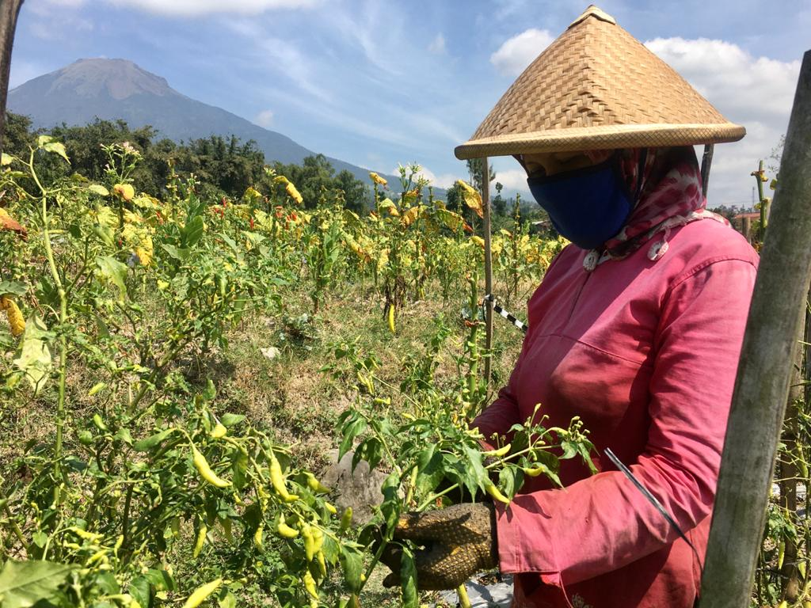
A grasp on the work glove at (445, 545) requires a jaw opening of about 9.7 centimeters.
The distance from the camera to the work glove at (445, 545) comes out to 102.7 centimeters.
In camera coordinates, the woven bamboo conical hat at (597, 100) has a depth of 109.9 centimeters.
From one end to the other, the woven bamboo conical hat at (597, 100) is roughly 39.2 centimeters.
